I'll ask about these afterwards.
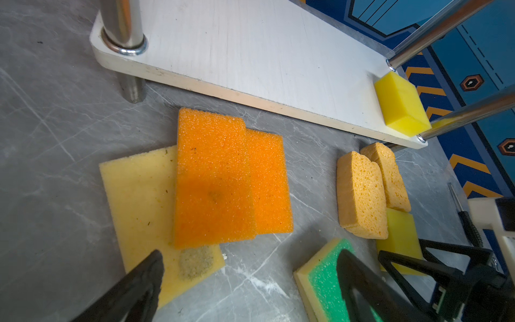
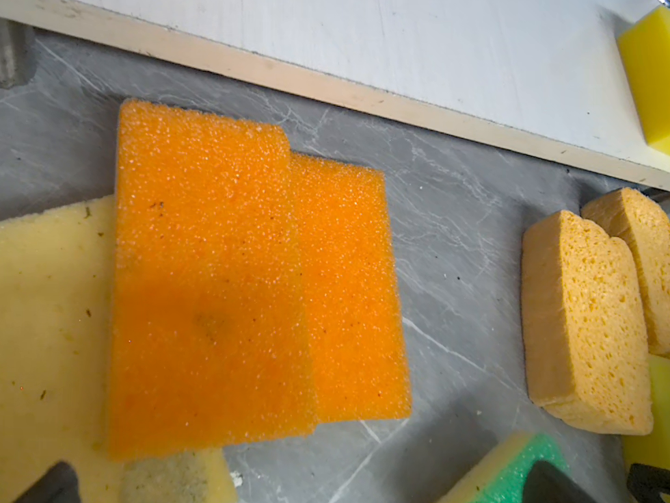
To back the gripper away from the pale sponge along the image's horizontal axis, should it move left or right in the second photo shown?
right
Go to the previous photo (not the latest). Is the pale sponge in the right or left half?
left
